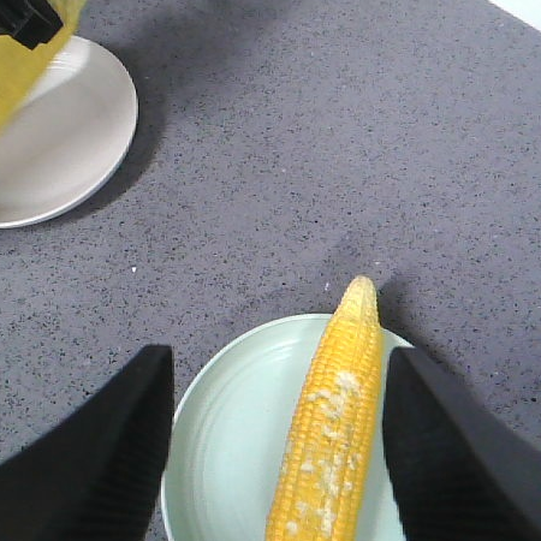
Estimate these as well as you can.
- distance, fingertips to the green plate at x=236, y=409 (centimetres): 28.7
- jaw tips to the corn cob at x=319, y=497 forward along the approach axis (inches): 6.1
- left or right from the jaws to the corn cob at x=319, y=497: right
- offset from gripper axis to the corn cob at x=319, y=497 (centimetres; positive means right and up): [2.2, -17.9]
